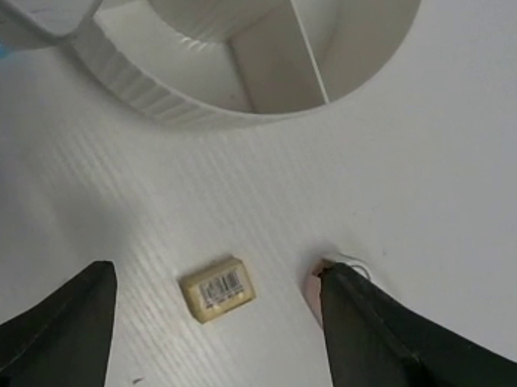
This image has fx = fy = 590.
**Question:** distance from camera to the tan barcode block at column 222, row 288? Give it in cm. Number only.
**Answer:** 29.5

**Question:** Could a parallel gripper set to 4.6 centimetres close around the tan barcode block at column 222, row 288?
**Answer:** yep

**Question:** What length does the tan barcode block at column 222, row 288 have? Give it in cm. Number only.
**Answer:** 3.5

